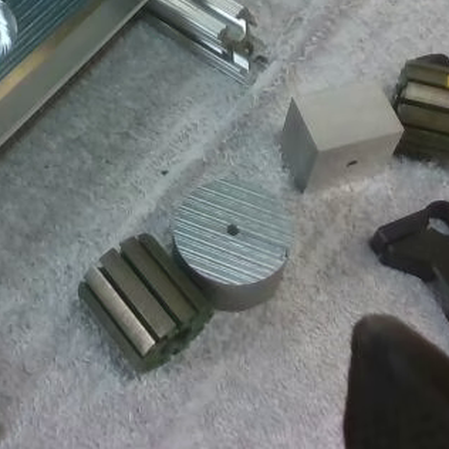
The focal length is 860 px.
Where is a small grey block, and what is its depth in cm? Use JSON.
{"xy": [341, 132], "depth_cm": 36.1}
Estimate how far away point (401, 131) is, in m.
0.362
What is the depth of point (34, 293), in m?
0.365
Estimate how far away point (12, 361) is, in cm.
35.0
